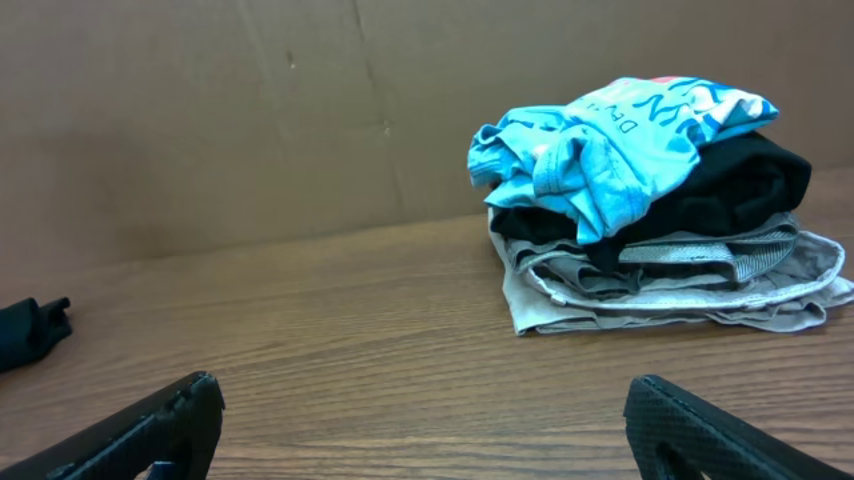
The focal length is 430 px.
In which lateral direction, left or right, does the blue cloth near x=582, y=159 sit relative to the gripper?
right
Please tell me the depth of the blue cloth near x=582, y=159 as seen from the camera. (Unit: inches) Leave out the unit.
12.9
